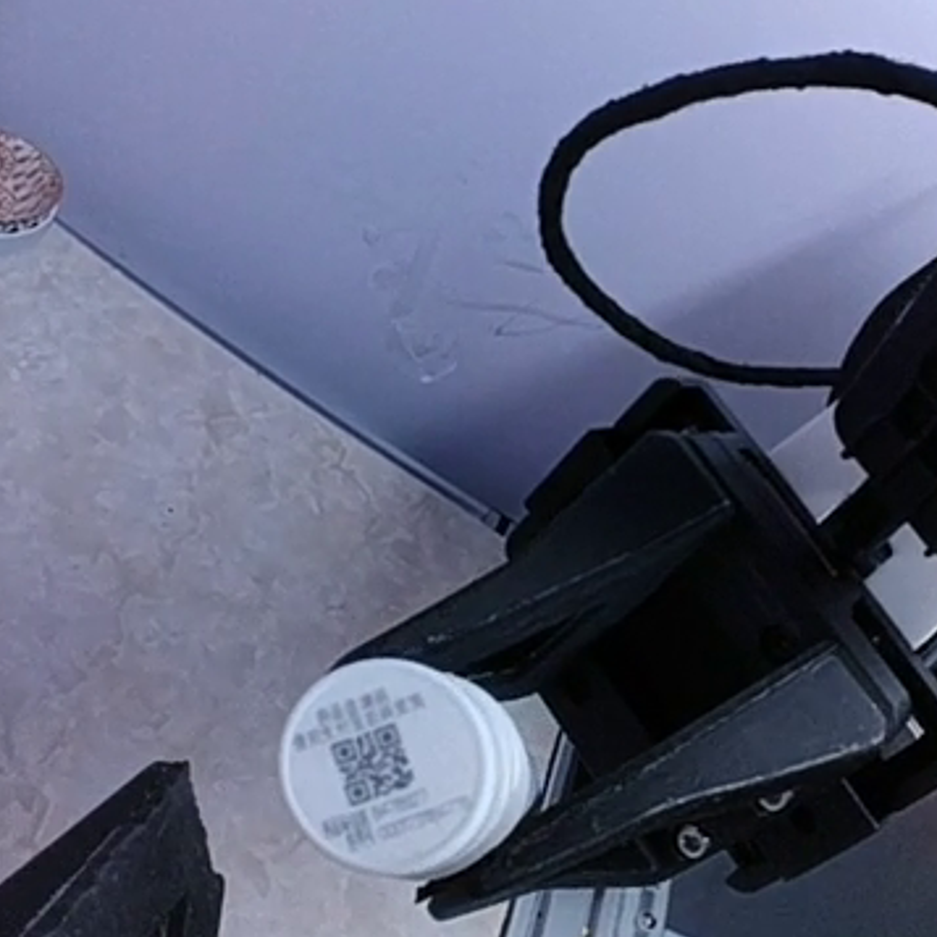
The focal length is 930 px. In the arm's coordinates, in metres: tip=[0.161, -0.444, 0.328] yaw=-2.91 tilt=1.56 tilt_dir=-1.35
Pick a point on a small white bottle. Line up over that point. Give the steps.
Small white bottle: at (402, 770)
Going straight down, the gripper lands at: (488, 911)
Gap right in the image ≈ -0.021 m
Gap up in the image ≈ 0.003 m
Image right, in the arm's axes = (cos(yaw), sin(yaw)) = (cos(-2.91), sin(-2.91)) = (-0.973, -0.230)
Image up, in the arm's axes = (-sin(yaw), cos(yaw)) = (0.230, -0.973)
Move = gap right × image right + gap up × image up = -0.021 × (-0.973, -0.230) + 0.003 × (0.230, -0.973) = (0.021, 0.002) m
Target = tip + move = (0.161, -0.444) + (0.021, 0.002) = (0.182, -0.442) m
Distance to move = √(0.021² + 0.002²) = 0.021 m
Already lined up (within 0.02 m)? 0.021 ≥ 0.02, so no
